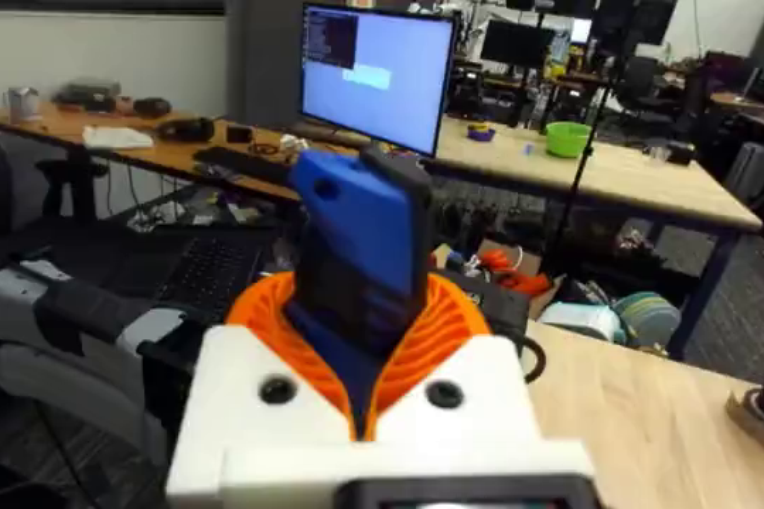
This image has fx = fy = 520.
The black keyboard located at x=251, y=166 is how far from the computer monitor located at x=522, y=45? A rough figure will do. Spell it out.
Four hundred forty-one centimetres.
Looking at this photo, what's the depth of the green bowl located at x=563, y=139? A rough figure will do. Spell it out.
Two hundred fifty centimetres.
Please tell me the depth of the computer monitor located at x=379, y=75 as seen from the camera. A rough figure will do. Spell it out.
One hundred fifty-four centimetres.
